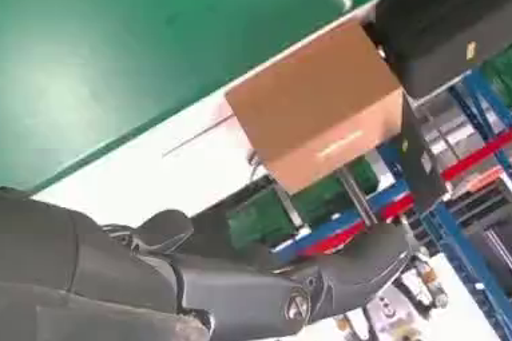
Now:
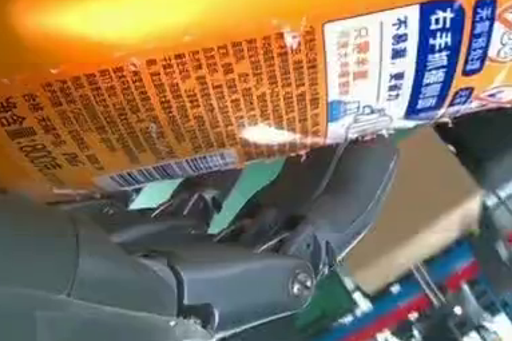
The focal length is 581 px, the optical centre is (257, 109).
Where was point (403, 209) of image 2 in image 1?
[322, 101]
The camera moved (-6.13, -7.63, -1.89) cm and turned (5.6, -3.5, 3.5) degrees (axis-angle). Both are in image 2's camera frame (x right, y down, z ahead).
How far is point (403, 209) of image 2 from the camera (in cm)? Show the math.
In image 1: (322, 101)
Lens distortion: small
With the camera's turn undone = (322, 101) rotated by (-5.6, 3.5, -3.5) degrees = (360, 153)
Disparity in y = 153 - 209 = -56 px
Pixels from centre = 153 - 109 = 44 px
Depth = (focal length * move down - pixels from centre * move ahead) / disparity = (581 * (-7.63) - 44 * (-1.89)) / (-56) = (-4433.03 - (-83.16)) / (-56) = -4349.87 / (-56) = 77.7 cm
